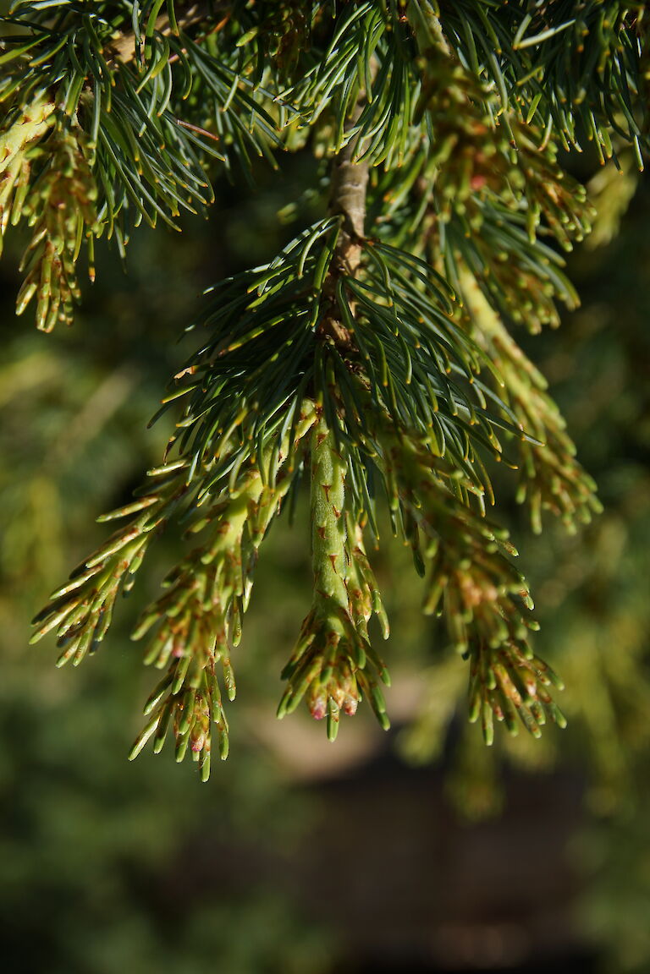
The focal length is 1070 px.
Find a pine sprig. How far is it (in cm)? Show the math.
Location: (333, 606)
Edge pixels: (322, 416), (333, 737)
Apparent size = √((333 − 322)² + (737 − 416)²) = 321 px
Physical size ≈ 9.0 cm
Distance = focal length × physical size ÷ apparent size = 1070 × 9.0 ÷ 321 = 30.0 cm
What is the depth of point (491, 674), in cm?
27.8
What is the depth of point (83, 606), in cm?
30.2
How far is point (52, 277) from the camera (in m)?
0.328
